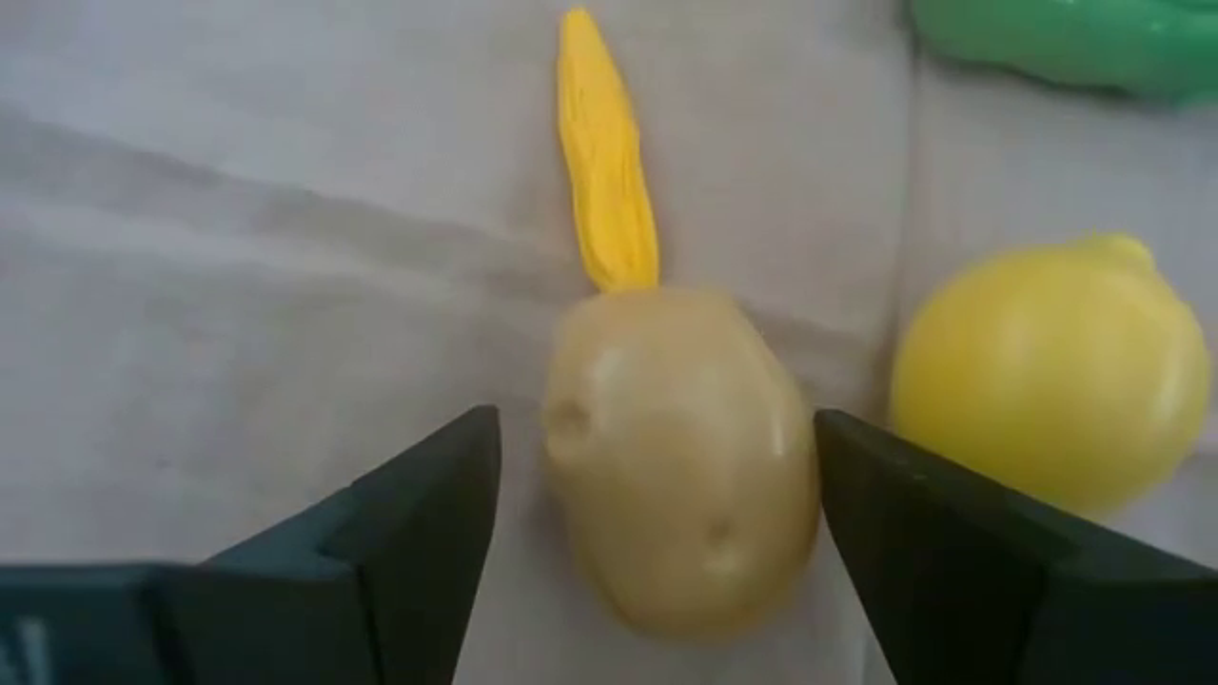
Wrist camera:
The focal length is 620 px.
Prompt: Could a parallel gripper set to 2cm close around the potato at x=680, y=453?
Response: No

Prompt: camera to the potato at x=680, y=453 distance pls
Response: 88mm

